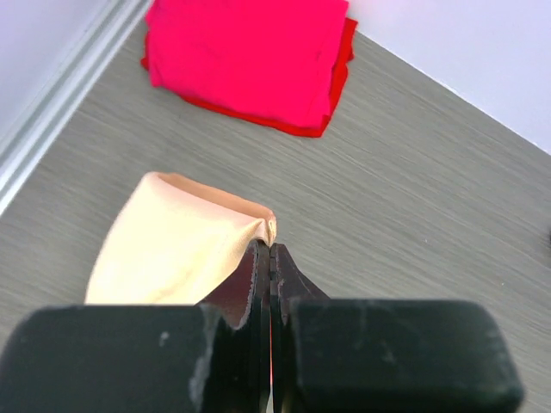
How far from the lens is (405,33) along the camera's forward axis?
1.658ft

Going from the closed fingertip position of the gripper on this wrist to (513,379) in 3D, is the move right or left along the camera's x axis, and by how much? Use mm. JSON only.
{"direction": "right", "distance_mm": 25}

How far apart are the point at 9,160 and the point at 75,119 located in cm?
8.7

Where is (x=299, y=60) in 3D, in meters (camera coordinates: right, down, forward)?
(0.032, -0.207, 0.471)

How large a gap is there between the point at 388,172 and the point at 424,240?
0.384ft

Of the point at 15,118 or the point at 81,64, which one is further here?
the point at 81,64

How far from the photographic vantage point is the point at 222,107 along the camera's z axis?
45.8 cm

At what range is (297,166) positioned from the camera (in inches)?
19.07

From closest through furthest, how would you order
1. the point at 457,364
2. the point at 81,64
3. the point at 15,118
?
the point at 457,364
the point at 15,118
the point at 81,64

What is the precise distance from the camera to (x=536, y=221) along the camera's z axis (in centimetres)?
57.5

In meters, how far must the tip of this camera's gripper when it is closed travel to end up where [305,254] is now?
0.323

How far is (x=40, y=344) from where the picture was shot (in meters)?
0.032

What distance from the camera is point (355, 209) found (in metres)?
0.495

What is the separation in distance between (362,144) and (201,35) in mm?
276

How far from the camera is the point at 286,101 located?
18.27 inches

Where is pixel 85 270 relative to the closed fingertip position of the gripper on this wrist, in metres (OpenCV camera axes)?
(-0.223, 0.056, 0.248)

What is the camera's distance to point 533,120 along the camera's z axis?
550 mm

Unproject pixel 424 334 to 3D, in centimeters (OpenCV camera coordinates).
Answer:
(1.4, 1.2, 3.3)

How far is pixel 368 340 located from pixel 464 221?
0.586 meters

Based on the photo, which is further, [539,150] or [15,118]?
[539,150]

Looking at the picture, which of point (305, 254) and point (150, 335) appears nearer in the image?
point (150, 335)

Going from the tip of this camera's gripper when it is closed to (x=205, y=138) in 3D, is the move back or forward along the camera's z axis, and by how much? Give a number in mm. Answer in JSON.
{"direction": "forward", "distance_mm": 309}

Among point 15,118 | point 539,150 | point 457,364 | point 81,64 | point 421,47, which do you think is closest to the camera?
point 457,364

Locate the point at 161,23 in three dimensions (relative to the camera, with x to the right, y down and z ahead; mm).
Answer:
(-149, -240, 435)

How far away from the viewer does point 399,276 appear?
49.5cm

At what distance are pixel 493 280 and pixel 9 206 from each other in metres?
0.684

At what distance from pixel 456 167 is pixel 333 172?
22.1 cm
